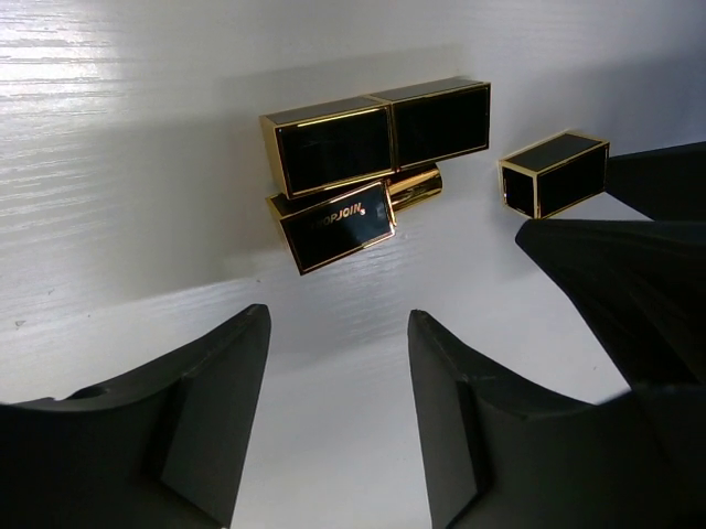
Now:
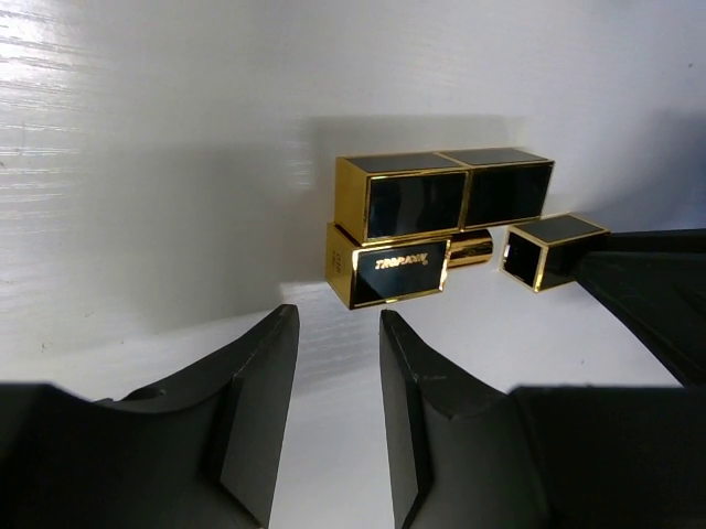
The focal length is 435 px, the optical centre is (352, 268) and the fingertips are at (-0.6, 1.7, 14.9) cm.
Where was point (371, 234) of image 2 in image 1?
[295, 188]
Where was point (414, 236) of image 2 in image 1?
[342, 184]
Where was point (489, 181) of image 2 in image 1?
[414, 114]
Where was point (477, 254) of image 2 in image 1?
[421, 191]
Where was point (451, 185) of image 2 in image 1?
[371, 125]
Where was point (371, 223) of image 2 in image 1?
[291, 177]
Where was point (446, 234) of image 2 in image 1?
[378, 177]
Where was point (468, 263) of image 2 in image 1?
[412, 203]
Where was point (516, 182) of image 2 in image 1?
[449, 111]
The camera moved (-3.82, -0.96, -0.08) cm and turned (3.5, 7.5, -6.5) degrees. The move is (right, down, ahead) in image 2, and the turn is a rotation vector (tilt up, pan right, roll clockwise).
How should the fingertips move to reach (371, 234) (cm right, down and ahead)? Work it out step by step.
Same point in image 1: (295, 188)
Lens distortion: small
Without the rotation = (295, 188) rotated by (-3.5, -7.5, 6.5) degrees = (245, 204)
Disparity in x = 245 − 371 = -126 px
Pixels from centre = 245 − 352 = -107 px
Depth = (focal length × move right − pixels from centre × move ahead) / disparity = (435 × (-3.82) − (-107) × (-0.08)) / (-126) = (-1661.7 − 8.56) / (-126) = -1670.26 / (-126) = 13.3 cm
Right of the camera = (x − centre x) × depth / focal length = (371 − 352) × 13.3 / 435 = 0.6 cm
Down from the camera = (y − centre y) × depth / focal length = (234 − 268) × 13.3 / 435 = -1.0 cm
Offset = (right, down, depth) − fingertips = (0.6, -1.0, 13.3) − (-0.6, 1.7, 14.9) = (1.2, -2.7, -1.6) cm
Between the fingers? no
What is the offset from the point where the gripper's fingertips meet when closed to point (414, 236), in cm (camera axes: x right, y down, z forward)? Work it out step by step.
Same point in image 1: (342, 184)
Lens distortion: small
Without the rotation = (342, 184) rotated by (-3.5, -7.5, 6.5) degrees = (293, 207)
Disparity in x = 293 − 414 = -121 px
Pixels from centre = 293 − 352 = -59 px
Depth = (focal length × move right − pixels from centre × move ahead) / disparity = (435 × (-3.82) − (-59) × (-0.08)) / (-121) = (-1661.7 − 4.72) / (-121) = -1666.42 / (-121) = 13.8 cm
Right of the camera = (x − centre x) × depth / focal length = (414 − 352) × 13.8 / 435 = 2.0 cm
Down from the camera = (y − centre y) × depth / focal length = (236 − 268) × 13.8 / 435 = -1.0 cm
Offset = (right, down, depth) − fingertips = (2.0, -1.0, 13.8) − (-0.6, 1.7, 14.9) = (2.6, -2.7, -1.1) cm
Between the fingers? no
